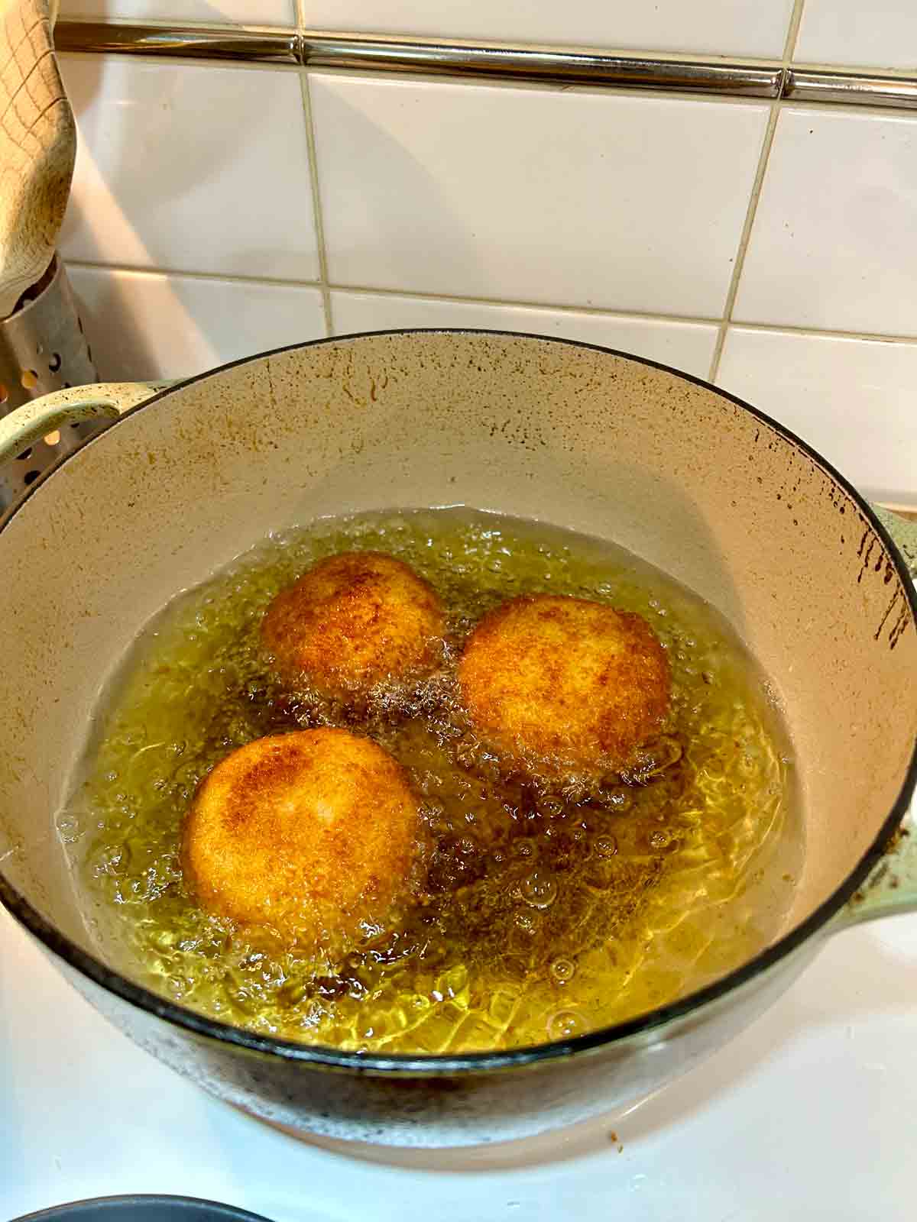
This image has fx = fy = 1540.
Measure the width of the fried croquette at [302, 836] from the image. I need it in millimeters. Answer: ~73mm.
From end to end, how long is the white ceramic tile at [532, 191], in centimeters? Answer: ~17.5cm.
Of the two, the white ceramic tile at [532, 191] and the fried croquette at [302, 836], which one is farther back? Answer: The white ceramic tile.
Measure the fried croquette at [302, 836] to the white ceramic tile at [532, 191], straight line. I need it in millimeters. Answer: ~285mm.
